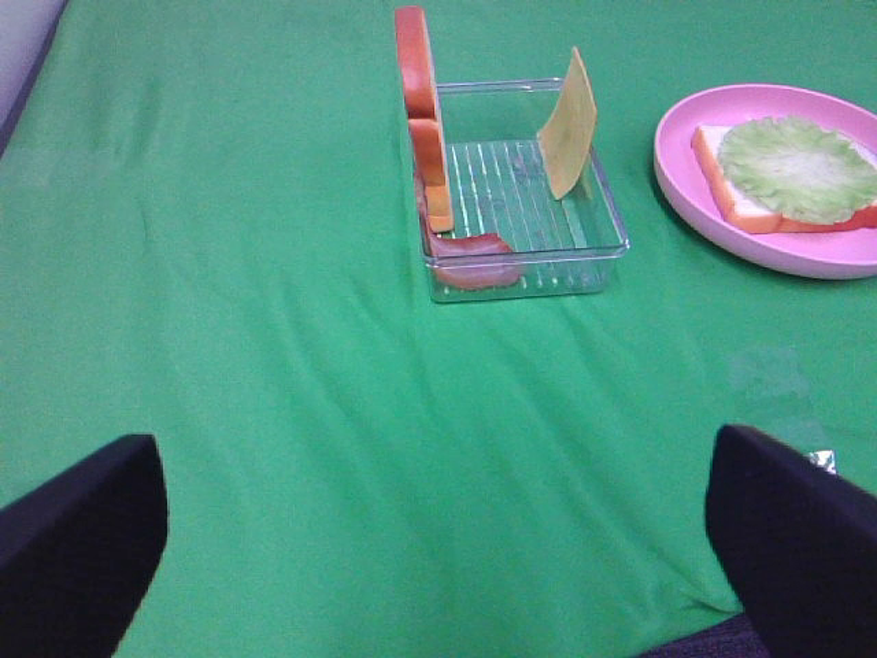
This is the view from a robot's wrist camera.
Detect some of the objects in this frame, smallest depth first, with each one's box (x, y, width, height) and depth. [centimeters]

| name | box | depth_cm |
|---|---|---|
| orange bread slice | [395, 5, 43, 113] | 41.9 |
| pink plate | [654, 84, 223, 196] | 48.2 |
| orange bread slice | [692, 125, 185, 109] | 48.7 |
| sandwich | [692, 117, 185, 116] | 50.4 |
| yellow cheese slice | [537, 47, 60, 152] | 52.6 |
| clear plastic container | [419, 78, 210, 225] | 53.9 |

